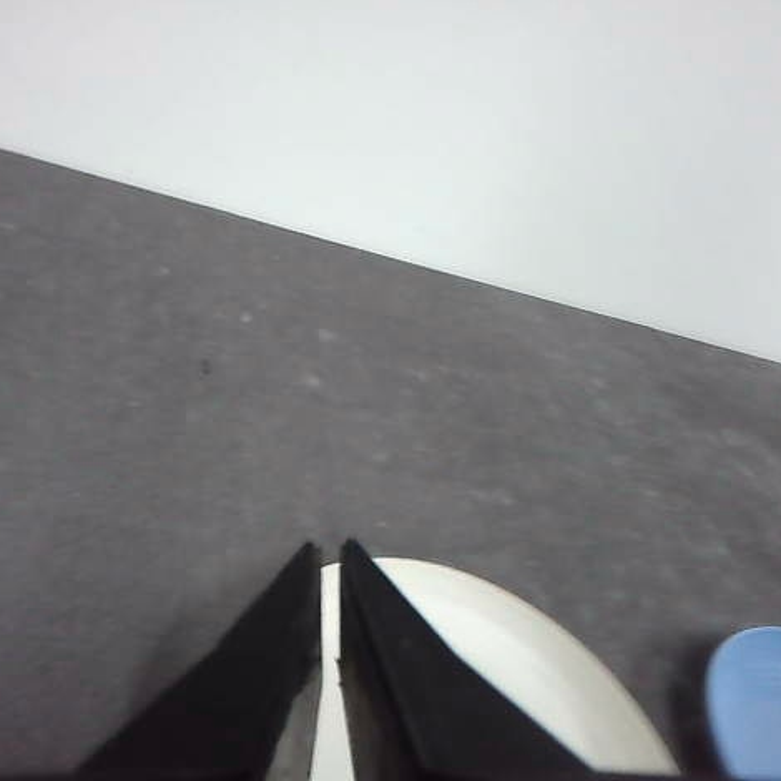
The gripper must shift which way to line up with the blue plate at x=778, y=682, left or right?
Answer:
right
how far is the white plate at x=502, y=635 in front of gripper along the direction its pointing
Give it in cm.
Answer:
approximately 19.9cm
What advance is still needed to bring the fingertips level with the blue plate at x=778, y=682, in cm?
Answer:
approximately 22.4cm
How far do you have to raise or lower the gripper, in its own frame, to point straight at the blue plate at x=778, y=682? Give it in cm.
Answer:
22.6cm down
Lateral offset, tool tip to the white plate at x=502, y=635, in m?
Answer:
0.083m to the right
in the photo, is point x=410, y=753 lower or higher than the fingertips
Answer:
lower
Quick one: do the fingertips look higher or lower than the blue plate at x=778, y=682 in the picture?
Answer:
higher
